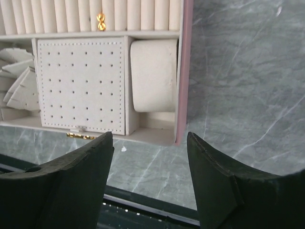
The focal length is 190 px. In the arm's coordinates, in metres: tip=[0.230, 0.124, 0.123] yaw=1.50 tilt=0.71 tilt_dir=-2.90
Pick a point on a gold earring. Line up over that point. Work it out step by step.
Gold earring: pixel (100, 21)
Where the gripper would land: (168, 117)
Error right in the picture ≈ -0.063 m
Error up in the picture ≈ 0.100 m
Picture right, in the arm's axes = (cos(yaw), sin(yaw)) = (cos(1.50), sin(1.50)) = (0.071, 0.997)
Picture up, in the arm's axes = (-sin(yaw), cos(yaw)) = (-0.997, 0.071)
Move = error right × picture right + error up × picture up = -0.063 × (0.071, 0.997) + 0.100 × (-0.997, 0.071) = (-0.104, -0.056) m
Target = tip + move = (0.230, 0.124) + (-0.104, -0.056) = (0.126, 0.068) m
Length of the move = √((-0.104)² + (-0.056)²) = 0.118 m
Lined up before moving (within 0.02 m)? 0.118 ≥ 0.02, so no
